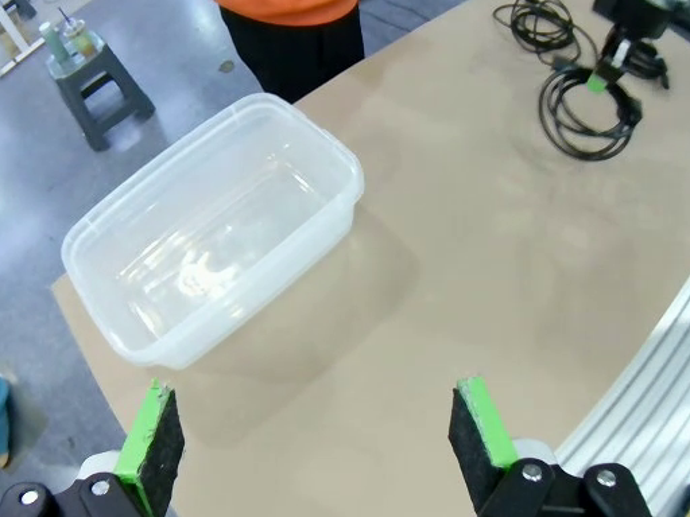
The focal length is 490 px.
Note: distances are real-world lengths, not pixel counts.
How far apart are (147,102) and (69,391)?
4.112 feet

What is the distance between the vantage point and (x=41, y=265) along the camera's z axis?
66.82 inches

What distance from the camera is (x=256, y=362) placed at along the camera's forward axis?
21.68 inches

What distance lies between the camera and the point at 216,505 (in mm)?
476

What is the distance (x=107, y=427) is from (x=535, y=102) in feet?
4.90

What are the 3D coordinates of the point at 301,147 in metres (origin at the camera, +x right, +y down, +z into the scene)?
(-0.054, -0.139, 0.599)

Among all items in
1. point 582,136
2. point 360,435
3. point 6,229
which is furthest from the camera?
point 6,229

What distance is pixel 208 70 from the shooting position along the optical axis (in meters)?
2.13

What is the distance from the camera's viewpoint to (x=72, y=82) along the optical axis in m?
1.62

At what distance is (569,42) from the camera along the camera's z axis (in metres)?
0.76

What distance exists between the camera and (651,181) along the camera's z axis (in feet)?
2.03

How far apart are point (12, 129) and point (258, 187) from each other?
2.29 metres

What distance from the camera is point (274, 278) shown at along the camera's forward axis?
531 millimetres

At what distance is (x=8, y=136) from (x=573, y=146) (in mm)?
2603

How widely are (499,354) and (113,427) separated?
1.33 meters

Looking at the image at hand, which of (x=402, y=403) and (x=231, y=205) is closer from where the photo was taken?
(x=402, y=403)

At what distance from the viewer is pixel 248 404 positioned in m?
0.53

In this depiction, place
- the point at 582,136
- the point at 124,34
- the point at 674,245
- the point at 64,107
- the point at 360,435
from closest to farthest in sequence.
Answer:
the point at 360,435
the point at 674,245
the point at 582,136
the point at 64,107
the point at 124,34

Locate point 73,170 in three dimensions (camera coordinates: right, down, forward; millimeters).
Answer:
(-1198, -399, 1913)

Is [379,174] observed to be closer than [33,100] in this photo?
Yes

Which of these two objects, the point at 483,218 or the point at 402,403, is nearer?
the point at 402,403

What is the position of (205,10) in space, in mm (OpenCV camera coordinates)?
(-760, -1392, 2406)

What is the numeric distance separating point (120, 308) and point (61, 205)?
1616 mm
